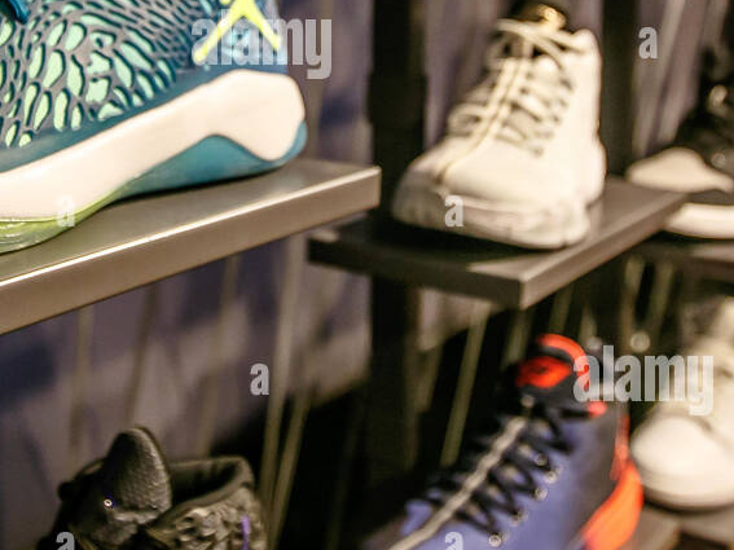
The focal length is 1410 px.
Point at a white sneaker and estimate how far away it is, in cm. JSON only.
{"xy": [518, 141], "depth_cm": 89.7}
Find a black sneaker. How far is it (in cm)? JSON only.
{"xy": [153, 535], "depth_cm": 71.9}
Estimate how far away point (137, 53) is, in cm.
65.8
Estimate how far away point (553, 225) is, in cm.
87.3
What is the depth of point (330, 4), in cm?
123.4
